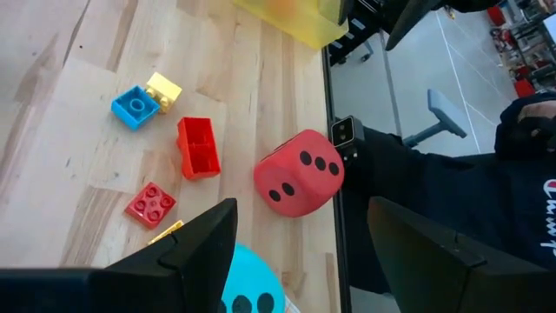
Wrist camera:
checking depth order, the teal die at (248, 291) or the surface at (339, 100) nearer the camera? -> the teal die at (248, 291)
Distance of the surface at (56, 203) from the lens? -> Roughly 23.8cm.
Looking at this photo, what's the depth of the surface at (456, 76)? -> Roughly 351.3cm.
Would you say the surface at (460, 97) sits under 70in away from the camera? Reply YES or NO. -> NO
